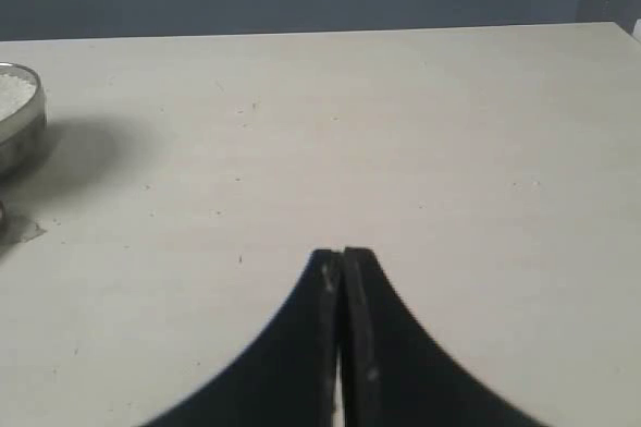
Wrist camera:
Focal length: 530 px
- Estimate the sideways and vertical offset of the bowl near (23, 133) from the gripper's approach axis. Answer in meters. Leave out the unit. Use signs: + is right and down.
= [-0.241, 0.064]
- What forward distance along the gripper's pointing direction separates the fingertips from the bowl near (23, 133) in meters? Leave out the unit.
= 0.288
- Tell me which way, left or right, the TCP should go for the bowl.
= left
